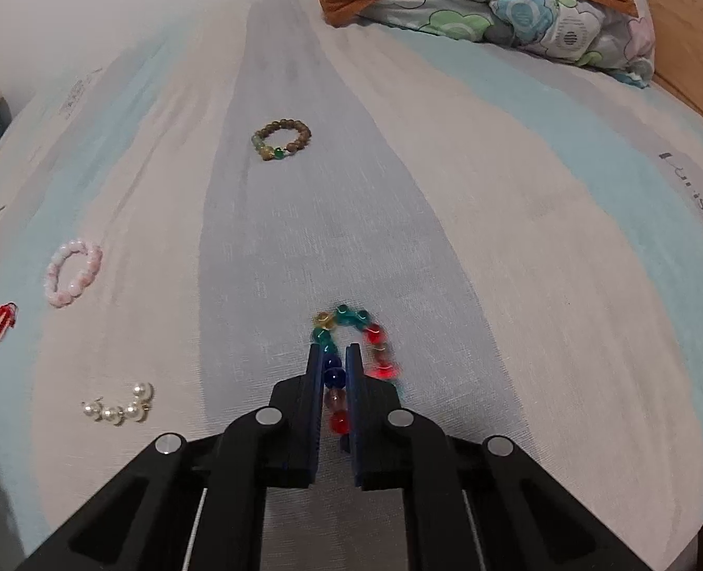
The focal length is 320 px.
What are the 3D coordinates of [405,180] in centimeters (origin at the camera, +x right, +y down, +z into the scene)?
(3.8, -7.3, 21.4)

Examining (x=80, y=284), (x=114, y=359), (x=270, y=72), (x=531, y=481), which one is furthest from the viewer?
(x=270, y=72)

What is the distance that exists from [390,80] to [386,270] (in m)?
0.286

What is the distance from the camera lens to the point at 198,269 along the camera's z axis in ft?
0.596

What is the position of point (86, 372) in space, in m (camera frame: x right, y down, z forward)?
(-0.163, 0.056, 0.144)

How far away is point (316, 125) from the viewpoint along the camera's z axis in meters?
0.267

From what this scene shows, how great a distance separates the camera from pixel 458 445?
70 mm

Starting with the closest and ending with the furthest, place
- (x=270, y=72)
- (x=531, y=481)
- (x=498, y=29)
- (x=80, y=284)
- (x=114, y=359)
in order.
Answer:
(x=531, y=481)
(x=114, y=359)
(x=80, y=284)
(x=270, y=72)
(x=498, y=29)

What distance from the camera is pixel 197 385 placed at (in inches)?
5.65

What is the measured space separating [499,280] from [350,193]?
0.111 metres

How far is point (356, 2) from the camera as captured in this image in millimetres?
469

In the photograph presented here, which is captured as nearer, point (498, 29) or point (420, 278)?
point (420, 278)

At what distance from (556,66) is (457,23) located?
8.28 inches

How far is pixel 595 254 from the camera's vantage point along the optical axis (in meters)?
0.172

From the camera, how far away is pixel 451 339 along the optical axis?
0.498ft

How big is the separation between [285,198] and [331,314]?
9.7 cm

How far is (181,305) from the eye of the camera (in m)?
0.168

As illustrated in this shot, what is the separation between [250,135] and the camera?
0.268 meters

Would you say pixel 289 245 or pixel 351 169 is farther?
pixel 351 169

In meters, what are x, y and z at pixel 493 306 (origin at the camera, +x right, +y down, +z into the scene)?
(0.075, 0.011, 0.160)

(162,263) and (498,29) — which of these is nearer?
(162,263)

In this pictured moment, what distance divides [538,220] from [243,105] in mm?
329

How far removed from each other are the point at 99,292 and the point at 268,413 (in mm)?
187
